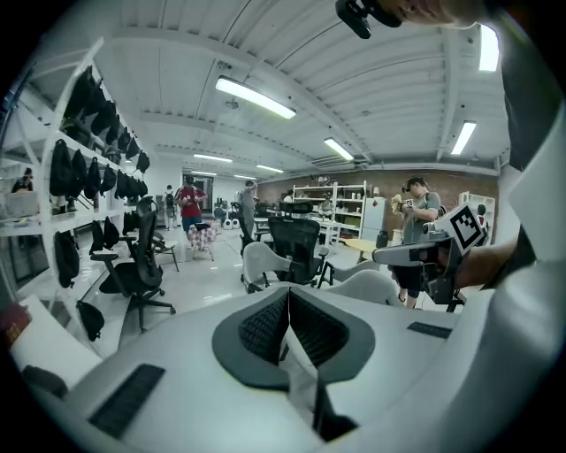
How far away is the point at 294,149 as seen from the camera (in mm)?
3752

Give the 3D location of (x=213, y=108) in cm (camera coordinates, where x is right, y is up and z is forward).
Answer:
(-132.0, 215.0, 183.4)

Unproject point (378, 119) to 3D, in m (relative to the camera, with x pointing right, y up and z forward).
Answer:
(1.714, 1.921, 1.779)

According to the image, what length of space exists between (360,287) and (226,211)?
210.86 inches

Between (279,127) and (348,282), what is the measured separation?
322.9cm

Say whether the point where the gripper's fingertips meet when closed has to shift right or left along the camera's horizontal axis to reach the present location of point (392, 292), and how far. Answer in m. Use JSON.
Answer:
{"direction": "right", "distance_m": 0.531}

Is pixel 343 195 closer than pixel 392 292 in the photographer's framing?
No

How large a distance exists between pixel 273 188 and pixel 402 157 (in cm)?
476.8

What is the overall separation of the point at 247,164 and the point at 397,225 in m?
5.370

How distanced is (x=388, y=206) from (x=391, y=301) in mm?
3855

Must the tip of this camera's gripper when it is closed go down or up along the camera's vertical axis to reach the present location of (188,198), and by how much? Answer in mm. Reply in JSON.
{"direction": "up", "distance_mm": 588}

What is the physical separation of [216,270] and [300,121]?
3242mm

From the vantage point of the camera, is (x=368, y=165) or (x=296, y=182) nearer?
(x=368, y=165)

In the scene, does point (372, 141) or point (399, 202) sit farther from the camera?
point (372, 141)

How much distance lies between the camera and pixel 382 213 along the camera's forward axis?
309.9 centimetres

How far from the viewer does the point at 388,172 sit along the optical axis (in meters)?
3.203

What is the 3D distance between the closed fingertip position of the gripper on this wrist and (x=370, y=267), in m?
1.105

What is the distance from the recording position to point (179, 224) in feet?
14.891

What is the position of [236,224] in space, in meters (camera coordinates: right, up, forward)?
(-1.950, -0.007, 5.219)

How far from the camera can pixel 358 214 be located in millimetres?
3593

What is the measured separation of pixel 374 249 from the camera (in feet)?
4.430

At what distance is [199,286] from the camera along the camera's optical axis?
1510 millimetres

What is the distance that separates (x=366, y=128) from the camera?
7.031ft

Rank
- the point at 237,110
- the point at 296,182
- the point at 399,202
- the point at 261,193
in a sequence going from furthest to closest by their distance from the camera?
the point at 261,193, the point at 296,182, the point at 237,110, the point at 399,202

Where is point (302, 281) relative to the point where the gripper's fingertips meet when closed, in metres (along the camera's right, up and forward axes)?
(0.162, -0.488, 1.077)

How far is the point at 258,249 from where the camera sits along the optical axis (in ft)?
3.610

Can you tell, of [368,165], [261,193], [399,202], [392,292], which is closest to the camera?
[392,292]
